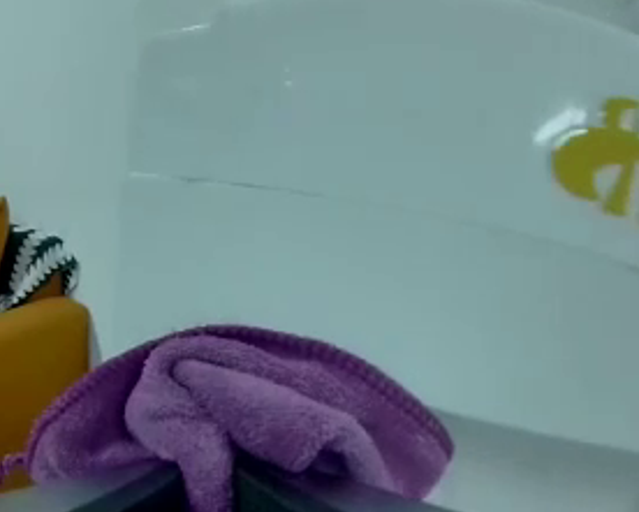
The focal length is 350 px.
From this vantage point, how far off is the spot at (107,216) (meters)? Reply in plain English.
From the viewpoint of this photo, the spot at (107,216) is 0.544 m away.
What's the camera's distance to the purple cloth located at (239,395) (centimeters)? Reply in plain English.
The purple cloth located at (239,395) lies at roughly 9.7 cm from the camera.
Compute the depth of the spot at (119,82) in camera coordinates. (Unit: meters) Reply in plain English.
The spot at (119,82) lies at roughly 0.507 m from the camera.
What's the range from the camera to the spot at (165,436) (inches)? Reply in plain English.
The z-distance from the camera to the spot at (165,436) is 3.5 in.
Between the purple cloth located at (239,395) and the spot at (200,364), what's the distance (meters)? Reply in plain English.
The spot at (200,364) lies at a distance from the purple cloth located at (239,395) of about 0.016 m.
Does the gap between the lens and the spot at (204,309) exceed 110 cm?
No.
